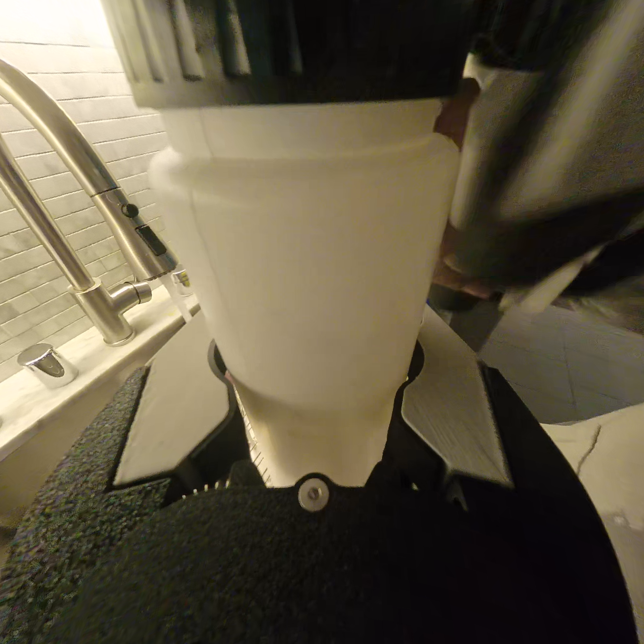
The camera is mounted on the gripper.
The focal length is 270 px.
distance from camera to point (542, 394) in millimetres? Around 1441 millimeters
Give the depth of point (59, 337) relative to the camera. Measure in millimetres. Around 485 millimeters
distance camera point (78, 87)
Measure in millimetres. Around 399 millimeters
Can you tell me which is farther away, point (93, 632) or point (401, 442)? Point (401, 442)
What's the camera depth reading for point (297, 406) in millimetres? Around 80 millimeters
Let me know the depth of point (373, 380). Measure in millimetres. Around 77 millimeters
Any idea how far point (59, 337) is from point (297, 406) in millimetres? Around 617 millimeters
